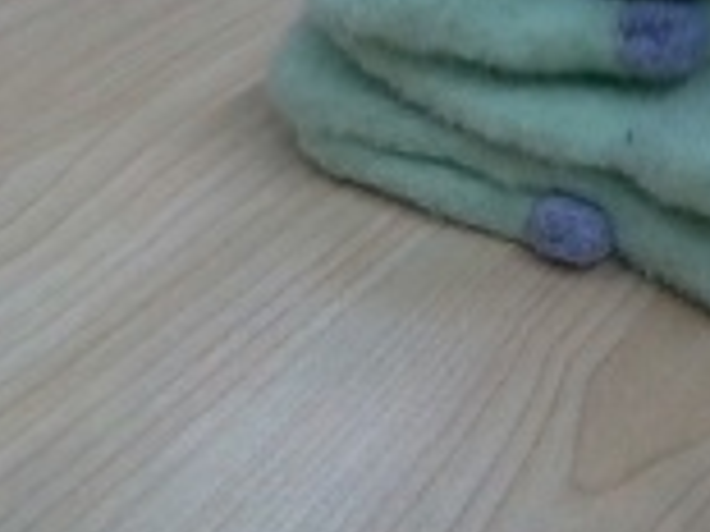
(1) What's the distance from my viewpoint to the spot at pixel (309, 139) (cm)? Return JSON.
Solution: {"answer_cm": 20.4}
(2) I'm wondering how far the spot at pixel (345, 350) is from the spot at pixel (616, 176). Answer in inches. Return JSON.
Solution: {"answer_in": 2.3}
